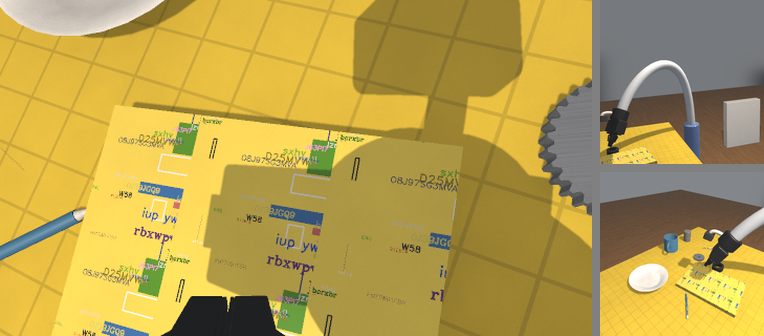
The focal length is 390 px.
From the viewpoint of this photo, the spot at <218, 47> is 20.5 centimeters away.
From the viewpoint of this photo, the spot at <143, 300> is 16.3 centimeters away.
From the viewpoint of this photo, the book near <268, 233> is 16.1 centimeters away.
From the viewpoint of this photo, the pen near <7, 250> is 19.0 centimeters away.
